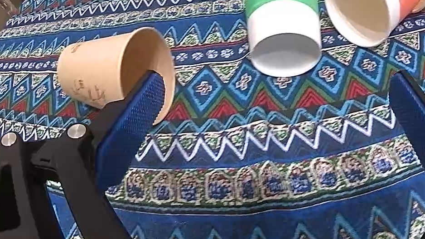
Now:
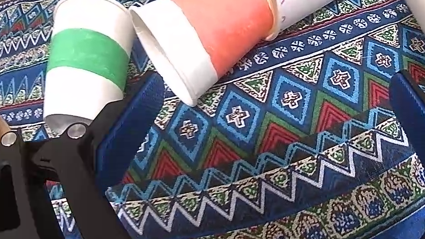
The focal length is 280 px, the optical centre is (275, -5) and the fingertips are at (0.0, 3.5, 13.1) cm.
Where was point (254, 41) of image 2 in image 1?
[409, 10]
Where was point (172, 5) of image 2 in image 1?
out of view
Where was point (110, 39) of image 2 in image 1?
out of view
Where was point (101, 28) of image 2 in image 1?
out of view
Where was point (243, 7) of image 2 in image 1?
out of view
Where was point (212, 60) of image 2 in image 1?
[401, 10]
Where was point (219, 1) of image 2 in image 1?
out of view
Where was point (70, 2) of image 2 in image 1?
out of view
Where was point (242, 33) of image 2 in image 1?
out of view
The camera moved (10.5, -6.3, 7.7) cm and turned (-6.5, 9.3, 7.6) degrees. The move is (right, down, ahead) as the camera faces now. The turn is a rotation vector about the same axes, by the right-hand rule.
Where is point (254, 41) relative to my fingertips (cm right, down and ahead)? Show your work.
In image 1: (409, 10)
Lens distortion: too large to triangulate
Estimated depth ≈ 18.7 cm
Right of the camera = (x - centre x) × depth / focal length = (254 - 275) × 18.7 / 280 = -1.4 cm
Down from the camera = (y - centre y) × depth / focal length = (41 - (-5)) × 18.7 / 280 = 3.1 cm
Offset = (right, down, depth) - fingertips = (-1.4, 3.1, 18.7) - (0.0, 3.5, 13.1) = (-1.4, -0.4, 5.6) cm
Between the fingers? no
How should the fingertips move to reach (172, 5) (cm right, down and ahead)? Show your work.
In image 1: out of view, so can't triangulate
Estimated depth ≈ 15.8 cm
Right of the camera ≈ -6.1 cm
Down from the camera ≈ 0.6 cm
Offset = (right, down, depth) - fingertips = (-6.1, 0.6, 15.8) - (0.0, 3.5, 13.1) = (-6.1, -2.9, 2.7) cm
Between the fingers? no
